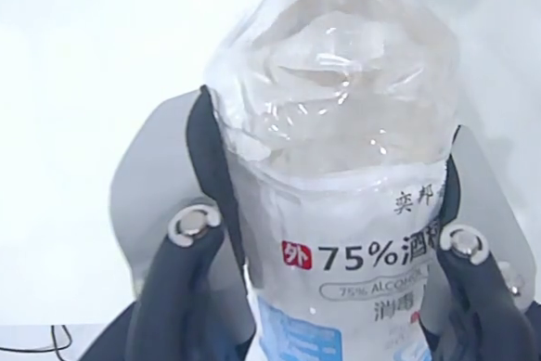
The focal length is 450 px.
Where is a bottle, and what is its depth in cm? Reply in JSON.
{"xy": [334, 85], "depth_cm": 9.2}
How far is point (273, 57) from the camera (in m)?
0.09
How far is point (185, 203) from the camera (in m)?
0.09
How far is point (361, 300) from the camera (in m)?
0.11
